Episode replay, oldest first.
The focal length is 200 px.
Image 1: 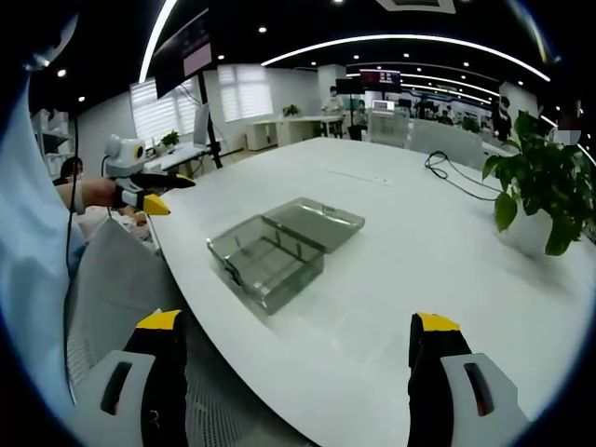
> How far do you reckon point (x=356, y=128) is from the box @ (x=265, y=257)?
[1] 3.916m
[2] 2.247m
1
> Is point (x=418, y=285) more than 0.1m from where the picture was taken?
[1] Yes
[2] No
1
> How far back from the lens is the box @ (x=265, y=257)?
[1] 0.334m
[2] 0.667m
1
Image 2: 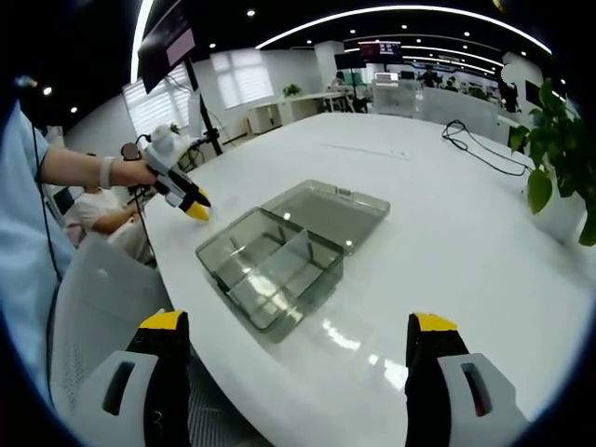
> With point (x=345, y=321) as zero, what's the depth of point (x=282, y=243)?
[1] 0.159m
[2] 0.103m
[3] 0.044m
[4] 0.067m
2
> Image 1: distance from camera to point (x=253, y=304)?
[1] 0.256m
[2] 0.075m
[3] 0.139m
1
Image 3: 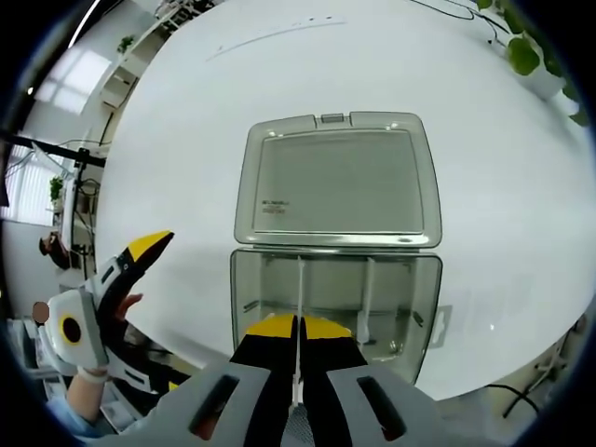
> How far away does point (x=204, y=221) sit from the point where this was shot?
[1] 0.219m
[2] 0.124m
1
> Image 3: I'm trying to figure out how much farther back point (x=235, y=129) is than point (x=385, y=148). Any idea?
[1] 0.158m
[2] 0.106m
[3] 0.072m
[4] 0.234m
3
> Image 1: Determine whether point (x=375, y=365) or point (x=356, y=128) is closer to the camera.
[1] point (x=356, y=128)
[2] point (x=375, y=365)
2
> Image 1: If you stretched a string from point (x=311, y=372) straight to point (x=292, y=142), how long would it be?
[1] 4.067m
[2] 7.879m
1
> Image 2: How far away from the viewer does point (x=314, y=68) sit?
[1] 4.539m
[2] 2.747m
1
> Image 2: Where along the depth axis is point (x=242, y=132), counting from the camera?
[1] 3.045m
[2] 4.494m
2
